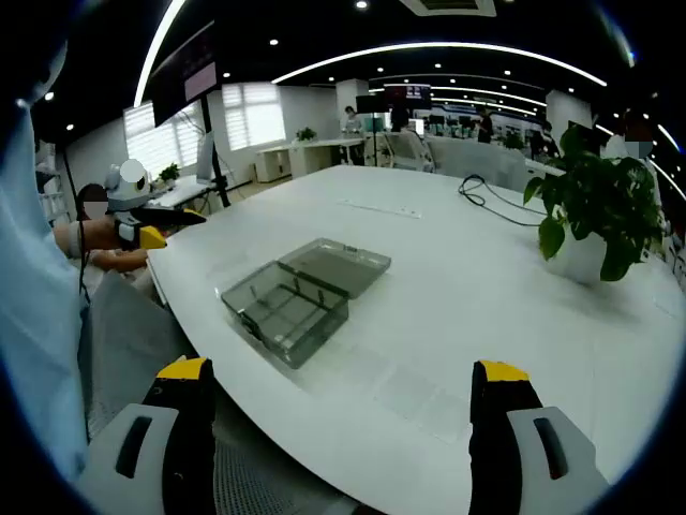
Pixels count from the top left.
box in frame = True.
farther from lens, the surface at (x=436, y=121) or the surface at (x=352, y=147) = surface at (x=436, y=121)
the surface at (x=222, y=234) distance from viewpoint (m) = 0.621
